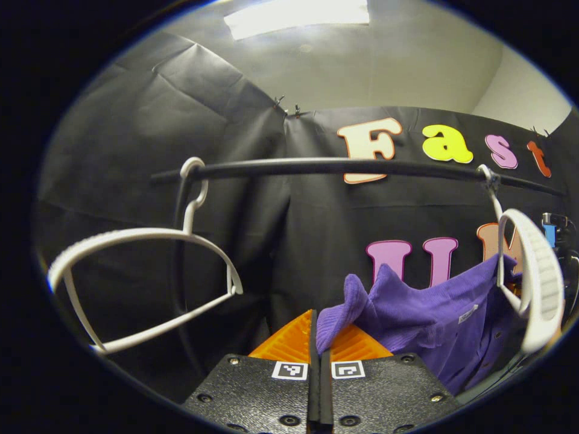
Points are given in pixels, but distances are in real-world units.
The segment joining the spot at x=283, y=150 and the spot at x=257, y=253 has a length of 20.2 inches.
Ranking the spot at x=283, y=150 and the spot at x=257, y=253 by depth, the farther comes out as the spot at x=283, y=150.
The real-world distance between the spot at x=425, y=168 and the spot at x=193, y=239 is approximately 9.8 inches.
